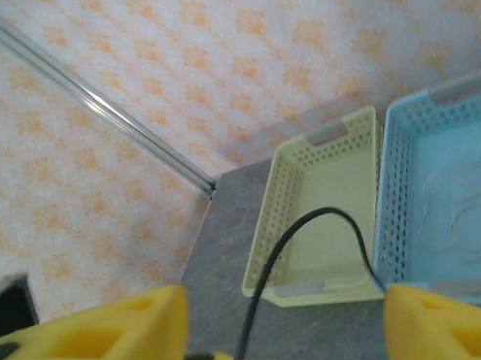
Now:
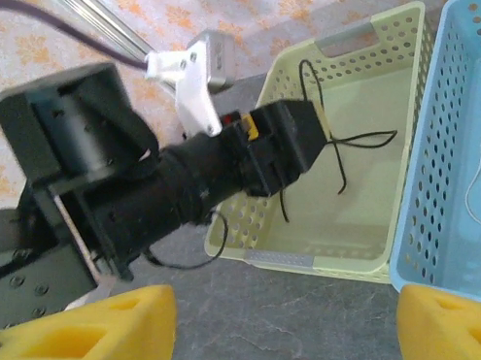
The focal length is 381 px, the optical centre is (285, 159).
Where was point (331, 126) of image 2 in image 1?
[321, 194]
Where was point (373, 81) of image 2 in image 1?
[349, 160]
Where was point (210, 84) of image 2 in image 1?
moved
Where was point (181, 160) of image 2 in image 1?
moved
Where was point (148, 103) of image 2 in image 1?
[170, 192]
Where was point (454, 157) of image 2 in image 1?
[407, 207]
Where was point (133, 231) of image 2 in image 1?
moved
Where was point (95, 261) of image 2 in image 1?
moved
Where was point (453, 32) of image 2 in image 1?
[395, 126]
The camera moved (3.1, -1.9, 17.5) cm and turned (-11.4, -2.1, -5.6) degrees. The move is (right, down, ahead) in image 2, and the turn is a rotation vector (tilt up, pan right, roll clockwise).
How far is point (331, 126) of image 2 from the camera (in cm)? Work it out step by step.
Same point in image 1: (321, 194)
Lens distortion: small
Without the rotation = (321, 194) rotated by (11.4, 2.1, 5.6) degrees = (335, 122)
Shift in x = 335 - 331 = 4 px, too small to triangulate
Depth by eye ≈ 50.1 cm
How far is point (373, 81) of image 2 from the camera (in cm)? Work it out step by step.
Same point in image 1: (349, 160)
Lens distortion: small
Without the rotation = (349, 160) rotated by (11.4, 2.1, 5.6) degrees = (368, 90)
Shift in y = 90 - 81 = 9 px, too small to triangulate
Depth by eye ≈ 49.7 cm
